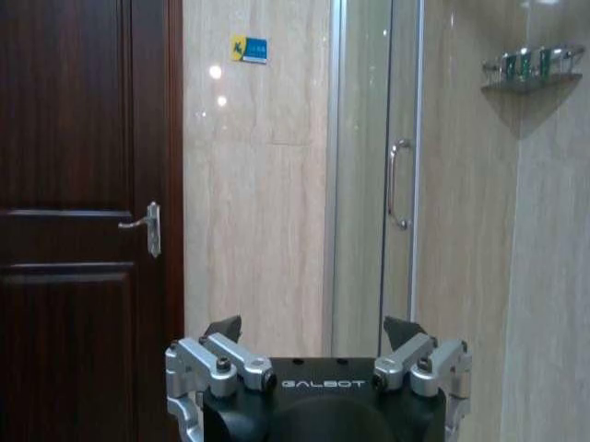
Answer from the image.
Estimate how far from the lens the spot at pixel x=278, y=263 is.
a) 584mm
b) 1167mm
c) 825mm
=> b)
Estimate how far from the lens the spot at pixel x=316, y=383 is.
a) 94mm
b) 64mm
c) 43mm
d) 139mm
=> d)
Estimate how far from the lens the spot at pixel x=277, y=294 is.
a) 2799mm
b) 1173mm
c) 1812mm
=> b)
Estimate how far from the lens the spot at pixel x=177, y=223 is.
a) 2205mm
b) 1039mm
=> b)
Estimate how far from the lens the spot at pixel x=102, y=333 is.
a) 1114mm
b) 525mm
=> a)
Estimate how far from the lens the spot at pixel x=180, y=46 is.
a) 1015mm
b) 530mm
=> a)
